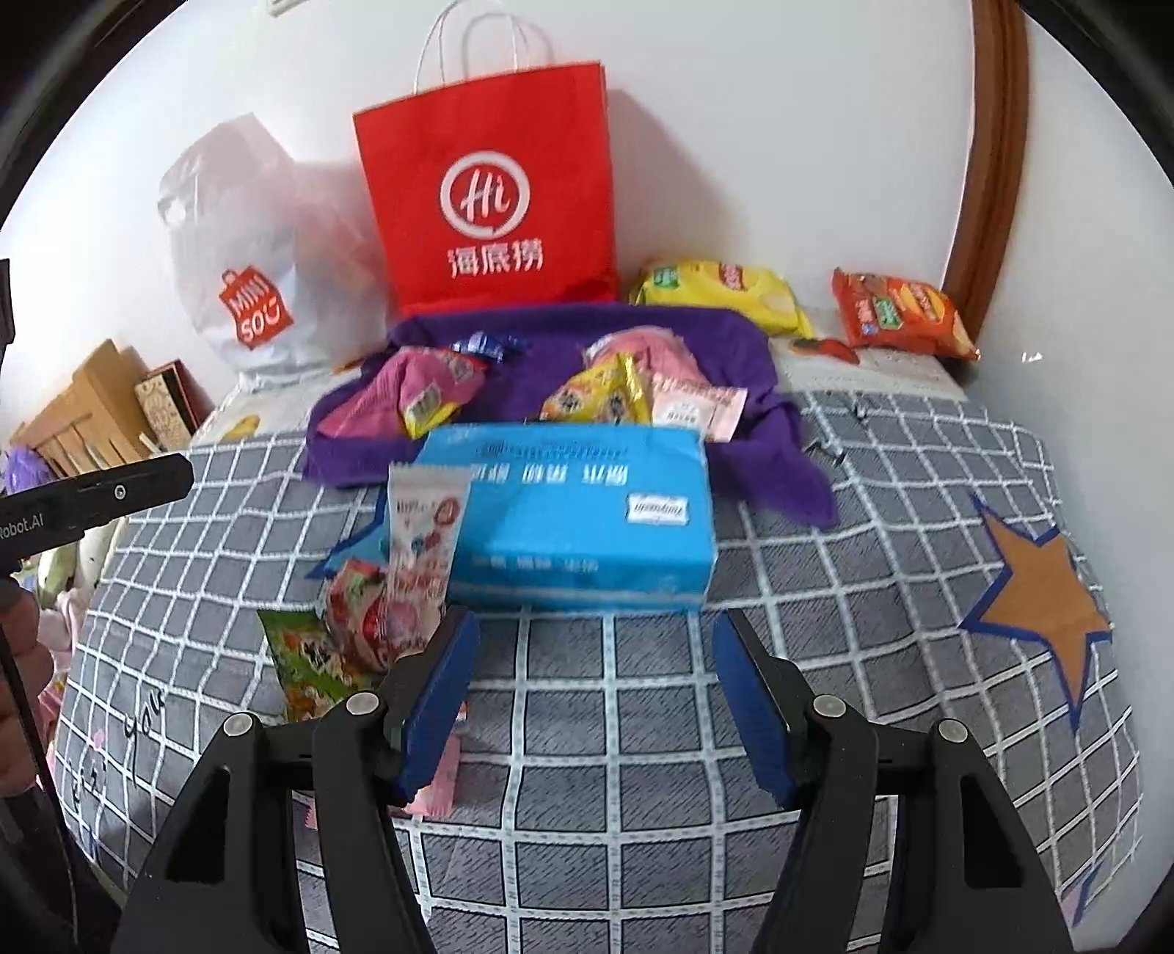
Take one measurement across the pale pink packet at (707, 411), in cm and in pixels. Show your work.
Physical size ≈ 6.0 cm
Edges: (652, 402), (739, 417)
Apparent size = √((739 − 652)² + (417 − 402)²) = 88 px
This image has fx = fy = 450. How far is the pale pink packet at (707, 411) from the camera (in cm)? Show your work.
Depth = focal length × physical size ÷ apparent size = 450 × 6.0 ÷ 88 = 30.7 cm
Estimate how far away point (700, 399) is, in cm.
29.4
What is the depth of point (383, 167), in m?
0.296
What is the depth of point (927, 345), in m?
0.399
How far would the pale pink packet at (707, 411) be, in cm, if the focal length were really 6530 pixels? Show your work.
Depth = focal length × physical size ÷ apparent size = 6530 × 6.0 ÷ 88 = 445.2 cm
